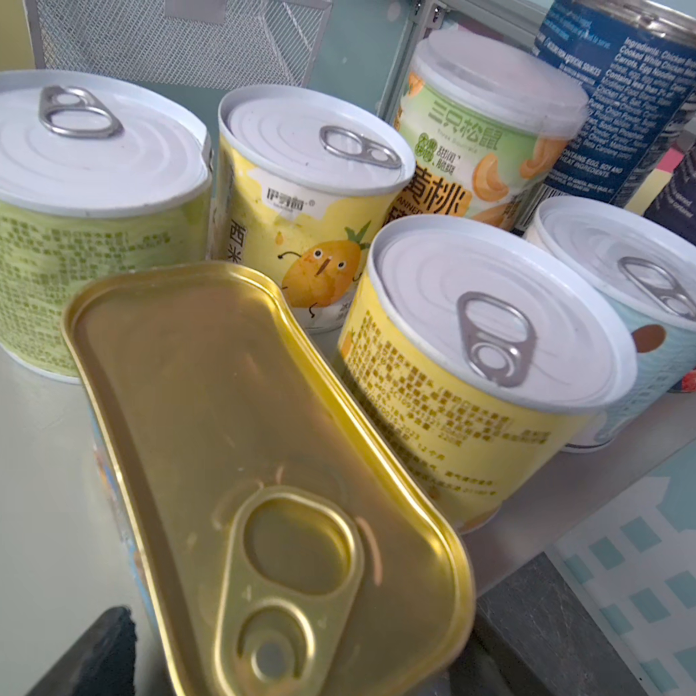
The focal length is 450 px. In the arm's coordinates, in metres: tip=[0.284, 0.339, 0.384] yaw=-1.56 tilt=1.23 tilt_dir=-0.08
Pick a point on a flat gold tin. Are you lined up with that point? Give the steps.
Flat gold tin: at (243, 471)
Where the gripper would land if lowered straight down: (285, 638)
Offset right in the image ≈ -0.015 m
Offset up in the image ≈ 0.021 m
Image right, in the arm's axes = (cos(yaw), sin(yaw)) = (cos(-1.56), sin(-1.56)) = (0.011, -1.000)
Image up, in the arm's axes = (-sin(yaw), cos(yaw)) = (1.000, 0.011)
Move = offset right * image right + offset up * image up = -0.015 * (0.011, -1.000) + 0.021 * (1.000, 0.011) = (0.021, 0.015) m
Goal = tip + move = (0.284, 0.339) + (0.021, 0.015) = (0.305, 0.354) m
Length of the move = sqrt(0.021^2 + 0.015^2) = 0.026 m
Lined up (within 0.02 m)? 0.026 >= 0.02, so no
